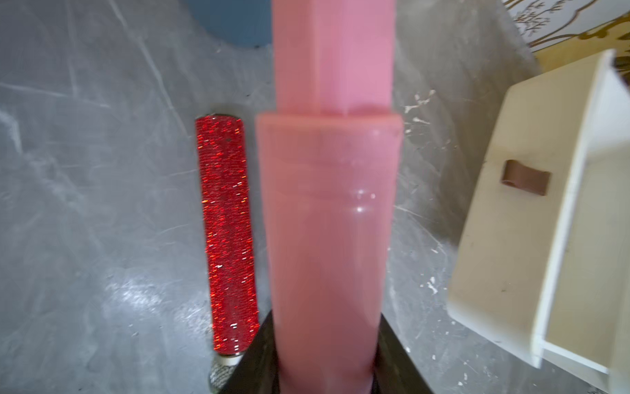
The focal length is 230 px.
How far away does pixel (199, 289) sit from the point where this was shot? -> 22.0 cm
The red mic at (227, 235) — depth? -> 19.3 cm
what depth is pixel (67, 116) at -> 18.1 cm
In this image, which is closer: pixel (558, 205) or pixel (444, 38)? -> pixel (558, 205)
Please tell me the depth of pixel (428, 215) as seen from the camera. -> 32.1 cm
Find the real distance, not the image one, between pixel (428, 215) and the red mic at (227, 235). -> 26.5 cm
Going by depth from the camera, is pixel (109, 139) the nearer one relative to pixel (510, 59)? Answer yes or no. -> yes
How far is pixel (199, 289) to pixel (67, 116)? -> 16.5 cm
